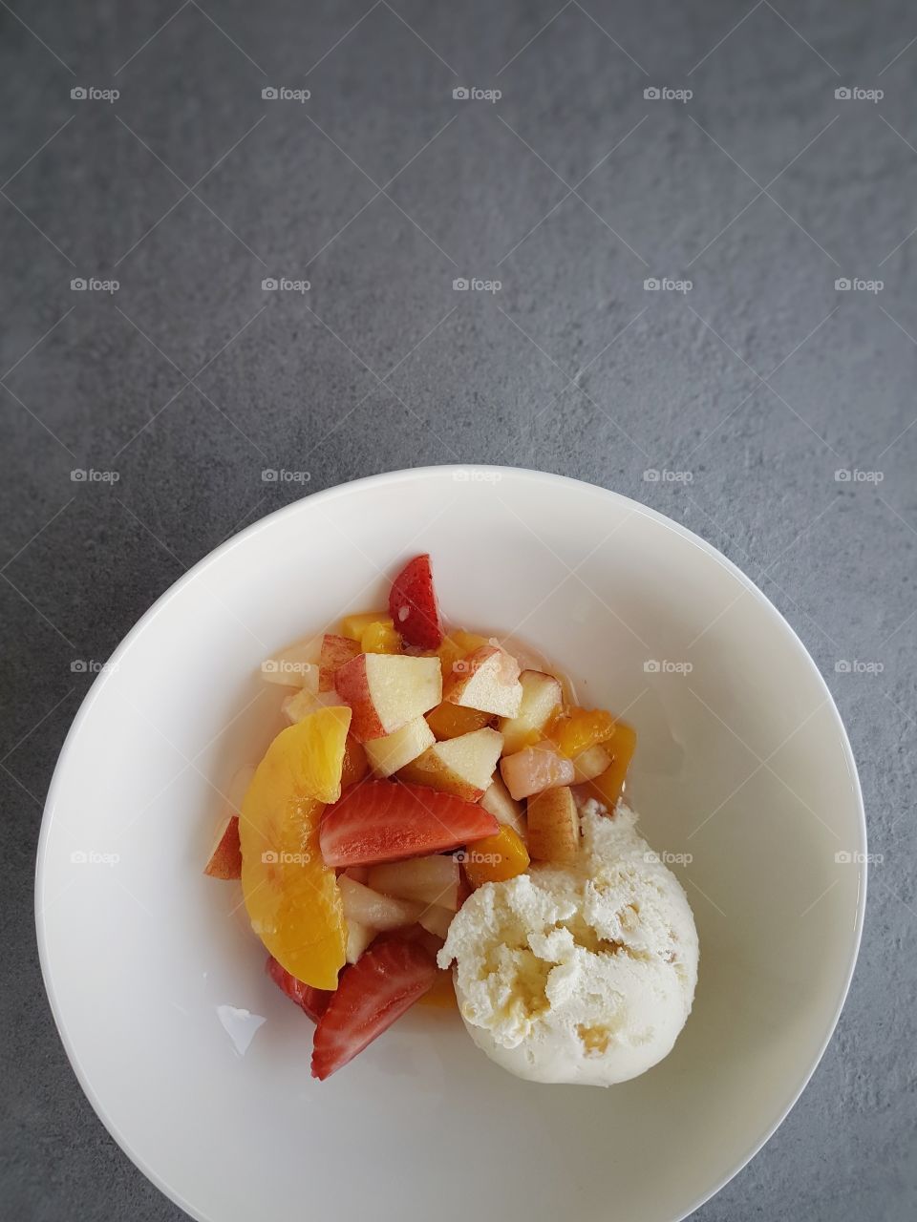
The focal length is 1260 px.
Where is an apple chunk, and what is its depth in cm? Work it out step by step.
Location: (388, 692)
Edges: (345, 703), (441, 676)
Size in pixels = √((441 - 345)² + (703 - 676)²) = 100 px
Physical size ≈ 2.2 cm
Depth = focal length · physical size / size in pixels = 1260 · 2.2 / 100 = 27.7 cm
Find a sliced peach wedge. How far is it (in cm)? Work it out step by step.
Location: (295, 848)
Edges: (295, 976), (300, 721)
Size in pixels = √((300 - 295)² + (976 - 721)²) = 255 px
Physical size ≈ 5.5 cm
Depth = focal length · physical size / size in pixels = 1260 · 5.5 / 255 = 27.2 cm
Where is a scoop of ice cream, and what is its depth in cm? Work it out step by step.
Location: (579, 960)
Edges: (502, 1065), (654, 855)
Size in pixels = √((654 - 502)² + (1065 - 855)²) = 259 px
Physical size ≈ 5.5 cm
Depth = focal length · physical size / size in pixels = 1260 · 5.5 / 259 = 26.8 cm
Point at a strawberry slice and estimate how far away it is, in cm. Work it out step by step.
Location: (397, 824)
Edges: (319, 832), (493, 816)
Size in pixels = √((493 - 319)² + (832 - 816)²) = 175 px
Physical size ≈ 3.8 cm
Depth = focal length · physical size / size in pixels = 1260 · 3.8 / 175 = 27.4 cm
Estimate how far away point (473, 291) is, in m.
0.312
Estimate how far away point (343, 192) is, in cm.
31.2
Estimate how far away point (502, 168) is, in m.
0.315
